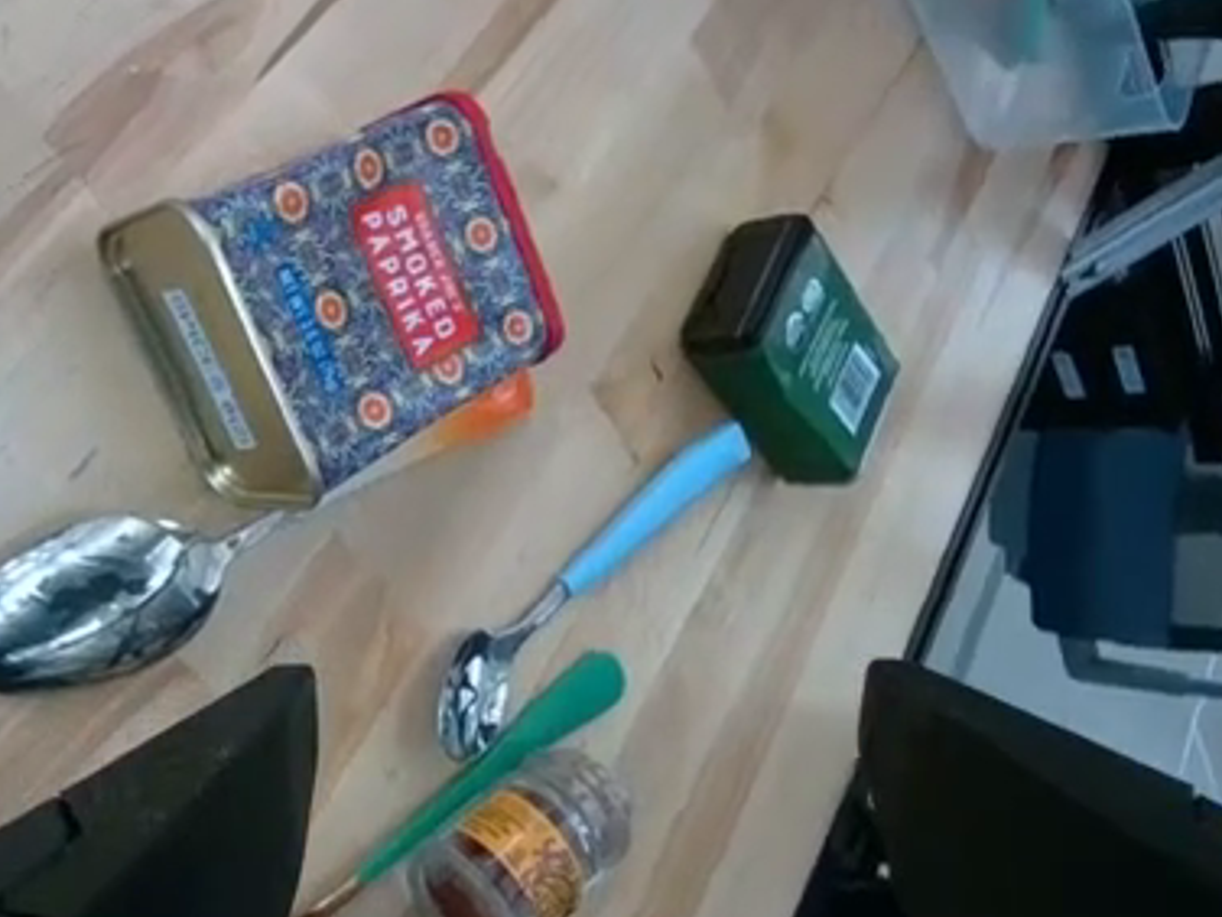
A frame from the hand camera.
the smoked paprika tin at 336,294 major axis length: 0.09 m
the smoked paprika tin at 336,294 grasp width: 0.06 m
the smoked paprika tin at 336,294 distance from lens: 0.21 m
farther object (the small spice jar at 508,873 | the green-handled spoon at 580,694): The green-handled spoon
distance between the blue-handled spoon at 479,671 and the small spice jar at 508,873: 0.05 m
